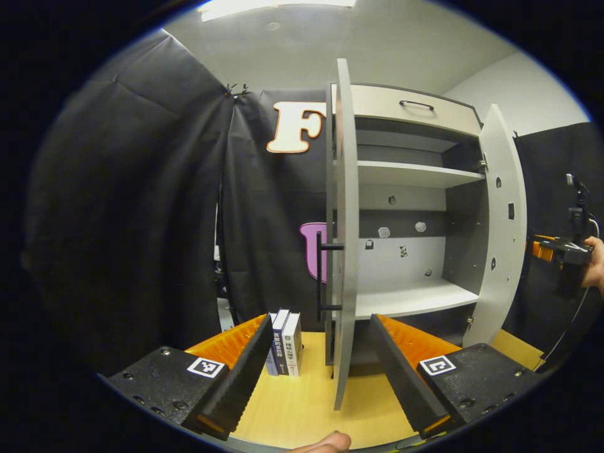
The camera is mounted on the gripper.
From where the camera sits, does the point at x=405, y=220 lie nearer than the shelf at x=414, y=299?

No

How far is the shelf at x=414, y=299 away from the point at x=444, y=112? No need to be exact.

About 73 cm apart.

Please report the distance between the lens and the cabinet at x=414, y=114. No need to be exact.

45 cm.

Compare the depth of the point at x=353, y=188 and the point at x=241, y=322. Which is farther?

It's the point at x=241, y=322.

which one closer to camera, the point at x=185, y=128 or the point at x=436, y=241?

I'd say the point at x=185, y=128.

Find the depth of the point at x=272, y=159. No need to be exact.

Somewhere near 86 cm.

